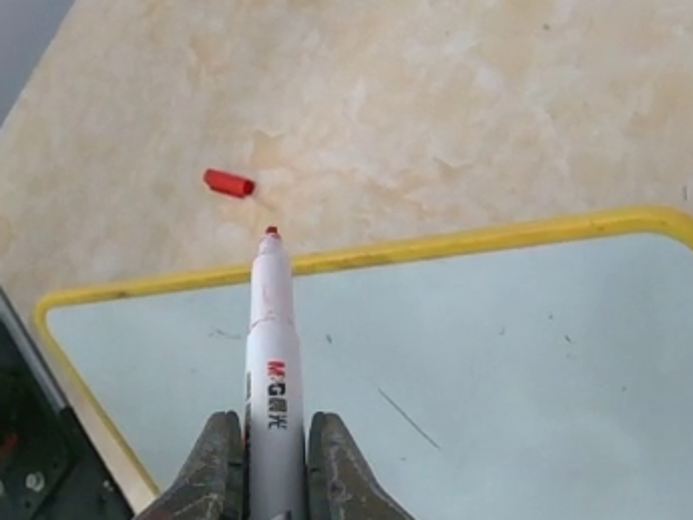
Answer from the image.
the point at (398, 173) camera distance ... 52.1 centimetres
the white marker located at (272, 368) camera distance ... 14.7 centimetres
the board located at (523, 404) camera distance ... 28.5 centimetres
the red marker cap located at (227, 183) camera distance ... 59.2 centimetres
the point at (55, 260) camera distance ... 70.6 centimetres
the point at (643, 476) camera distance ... 28.1 centimetres
